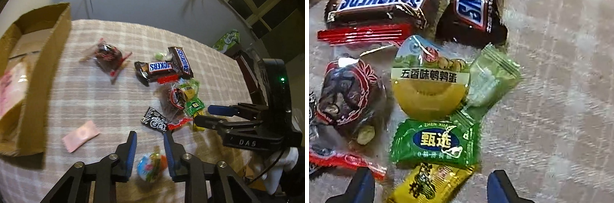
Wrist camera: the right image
What depth would a depth sensor at the camera report for the yellow packet seen at 430,193?
[A] 19.0 cm [B] 26.7 cm [C] 13.5 cm [D] 37.5 cm
Answer: [C]
Give me the width of the green packet seen at 435,144, please.
[A] 2.1 cm [B] 17.8 cm [C] 8.8 cm [D] 4.3 cm
Answer: [A]
Could you tell me how long the green packet seen at 435,144 is in the real world?
[A] 4.6 cm [B] 2.5 cm
Answer: [A]
What's the spatial distance between the green packet seen at 435,144 and the yellow packet seen at 430,193?
[A] 2.6 cm [B] 1.3 cm [C] 0.7 cm
Answer: [A]
